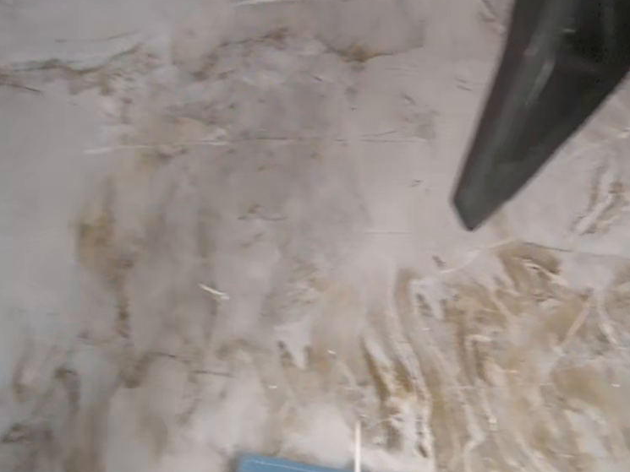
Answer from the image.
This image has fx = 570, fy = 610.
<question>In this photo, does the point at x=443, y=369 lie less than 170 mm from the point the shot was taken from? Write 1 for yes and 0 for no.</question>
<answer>0</answer>
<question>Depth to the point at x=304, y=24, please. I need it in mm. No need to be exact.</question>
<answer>around 463 mm</answer>
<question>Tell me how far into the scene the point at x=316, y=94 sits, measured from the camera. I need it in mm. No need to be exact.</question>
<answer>around 430 mm</answer>
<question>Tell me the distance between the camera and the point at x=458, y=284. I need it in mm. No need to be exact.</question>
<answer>around 367 mm</answer>
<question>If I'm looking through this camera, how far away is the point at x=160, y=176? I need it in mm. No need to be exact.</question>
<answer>around 376 mm</answer>
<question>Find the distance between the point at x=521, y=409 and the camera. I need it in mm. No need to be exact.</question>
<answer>around 328 mm</answer>
